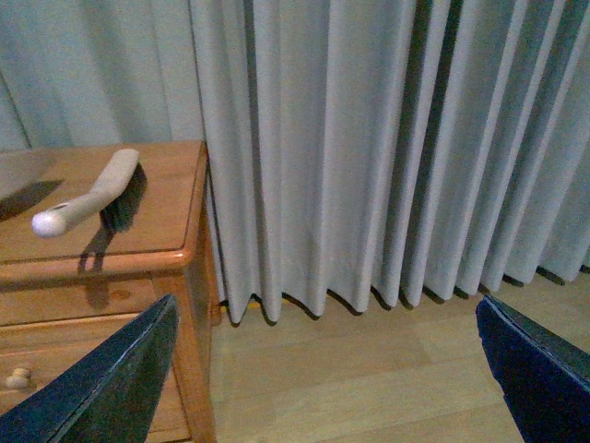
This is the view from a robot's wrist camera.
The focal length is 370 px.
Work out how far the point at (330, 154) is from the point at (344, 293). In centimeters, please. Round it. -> Close to 46 cm.
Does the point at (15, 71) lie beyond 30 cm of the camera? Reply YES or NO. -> YES
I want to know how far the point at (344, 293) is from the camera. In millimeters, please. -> About 1070 mm.
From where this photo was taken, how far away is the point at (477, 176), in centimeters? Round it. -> The camera is 87 cm from the point at (477, 176).
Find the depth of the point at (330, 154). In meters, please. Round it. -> Around 0.78 m.
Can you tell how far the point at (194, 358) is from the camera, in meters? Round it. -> Approximately 0.54 m.
